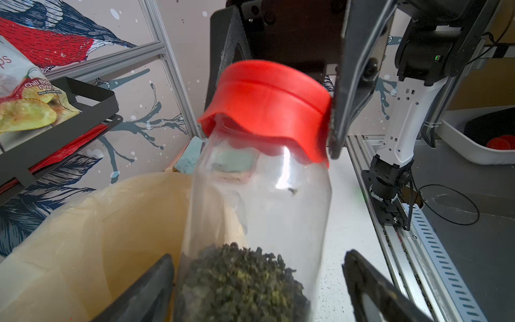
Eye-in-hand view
Cam view up-or-down from the tool axis for the jar at [254, 235]: Up.
